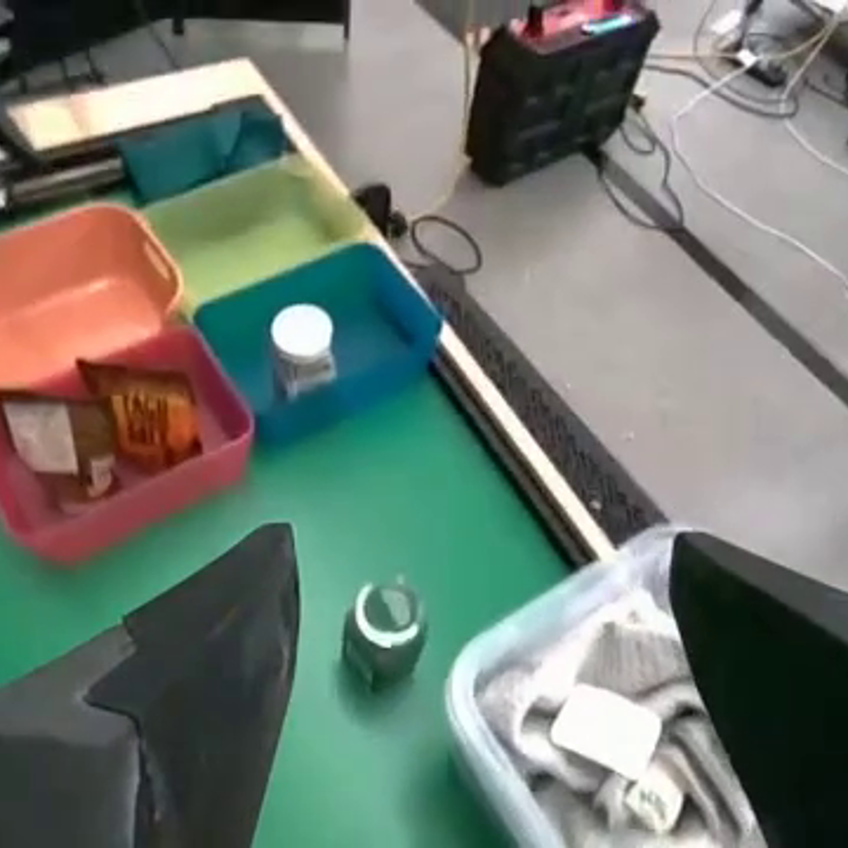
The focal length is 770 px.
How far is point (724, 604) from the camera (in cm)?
9.0
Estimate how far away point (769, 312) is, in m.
2.048
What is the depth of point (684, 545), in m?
0.102
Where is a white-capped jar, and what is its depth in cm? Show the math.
Position in the image: (302, 321)
Edges: (300, 304), (305, 389)
Apparent size = √((305 - 300)² + (389 - 304)²) = 85 px
Real size ≈ 6.4 cm
Depth = focal length · real size / apparent size = 770 · 6.4 / 85 = 58.0 cm
